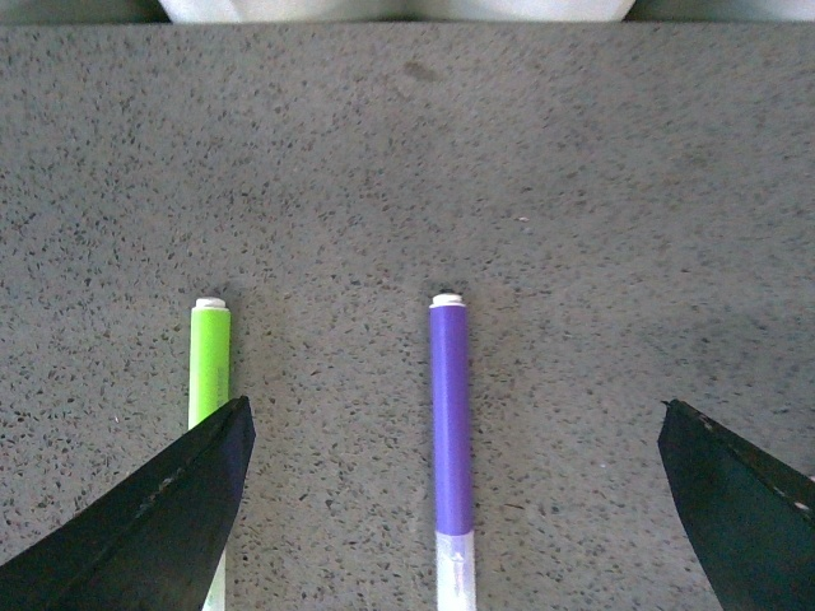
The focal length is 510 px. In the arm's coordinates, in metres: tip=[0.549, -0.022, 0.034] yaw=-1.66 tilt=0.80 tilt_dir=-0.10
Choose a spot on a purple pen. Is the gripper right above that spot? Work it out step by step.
Purple pen: at (450, 434)
Going straight down, the gripper lands at: (419, 437)
Error right in the picture: about 0.012 m
Error up in the picture: about 0.001 m
Picture right, in the arm's axes = (cos(yaw), sin(yaw)) = (cos(-1.66), sin(-1.66)) = (-0.089, -0.996)
Picture up, in the arm's axes = (-sin(yaw), cos(yaw)) = (0.996, -0.089)
Move = error right * picture right + error up * picture up = 0.012 * (-0.089, -0.996) + 0.001 * (0.996, -0.089) = (0.000, -0.012) m
Goal = tip + move = (0.549, -0.022) + (0.000, -0.012) = (0.549, -0.034) m
Length of the move = sqrt(0.000^2 + (-0.012)^2) = 0.012 m
Lined up (within 0.02 m)? 0.012 < 0.02, so yes
